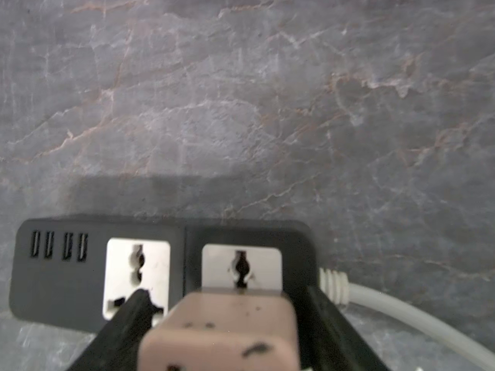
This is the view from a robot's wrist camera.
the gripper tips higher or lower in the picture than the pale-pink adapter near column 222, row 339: higher
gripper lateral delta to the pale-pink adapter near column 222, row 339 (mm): left by 2
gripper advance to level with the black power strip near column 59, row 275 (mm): 27
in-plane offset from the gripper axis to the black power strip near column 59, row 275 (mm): left by 86, then down by 22
